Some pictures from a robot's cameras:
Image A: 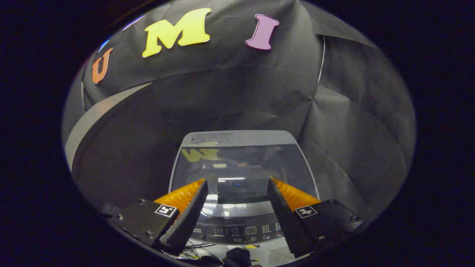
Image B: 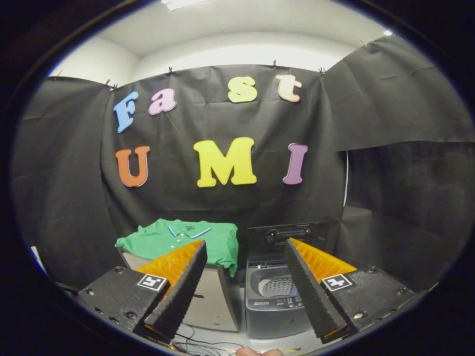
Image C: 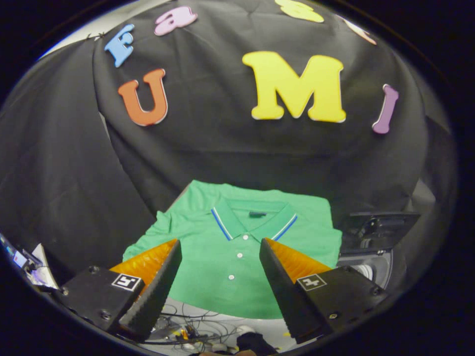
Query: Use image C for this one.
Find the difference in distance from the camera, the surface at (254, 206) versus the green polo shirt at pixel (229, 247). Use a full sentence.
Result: The depth of the surface at (254, 206) exceeds that of the green polo shirt at pixel (229, 247) by 0.073 m.
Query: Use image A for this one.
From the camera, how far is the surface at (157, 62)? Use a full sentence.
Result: Along the camera's viewing axis, the surface at (157, 62) is 0.274 m out.
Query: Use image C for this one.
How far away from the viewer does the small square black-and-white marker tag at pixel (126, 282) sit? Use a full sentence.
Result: Measured from the camera, the small square black-and-white marker tag at pixel (126, 282) is 0.050 m away.
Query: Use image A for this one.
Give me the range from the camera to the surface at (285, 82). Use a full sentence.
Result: The distance between the lens and the surface at (285, 82) is 0.455 m.
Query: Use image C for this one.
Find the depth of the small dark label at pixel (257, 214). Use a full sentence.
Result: The distance between the camera and the small dark label at pixel (257, 214) comes out to 0.298 m.
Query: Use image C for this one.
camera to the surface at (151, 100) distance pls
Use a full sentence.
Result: The camera sees the surface at (151, 100) at a depth of 0.600 m.
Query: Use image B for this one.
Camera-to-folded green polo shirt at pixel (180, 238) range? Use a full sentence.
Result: Relative to the camera, the folded green polo shirt at pixel (180, 238) sits at a depth of 0.492 m.
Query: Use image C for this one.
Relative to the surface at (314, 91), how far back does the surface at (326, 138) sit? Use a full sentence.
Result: Depth-wise, the surface at (326, 138) exceeds the surface at (314, 91) by 0.129 m.
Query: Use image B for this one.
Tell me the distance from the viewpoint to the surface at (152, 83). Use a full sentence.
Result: The surface at (152, 83) appears at a camera distance of 0.930 m.
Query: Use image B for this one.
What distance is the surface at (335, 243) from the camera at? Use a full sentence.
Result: The estimated depth of the surface at (335, 243) from the camera is 0.906 m.
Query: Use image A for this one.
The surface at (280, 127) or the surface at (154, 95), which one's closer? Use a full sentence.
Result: From the camera's viewpoint, the closer of the surface at (154, 95) and the surface at (280, 127) is the surface at (154, 95).
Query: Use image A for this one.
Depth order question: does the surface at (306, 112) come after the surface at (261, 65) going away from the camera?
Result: Yep.
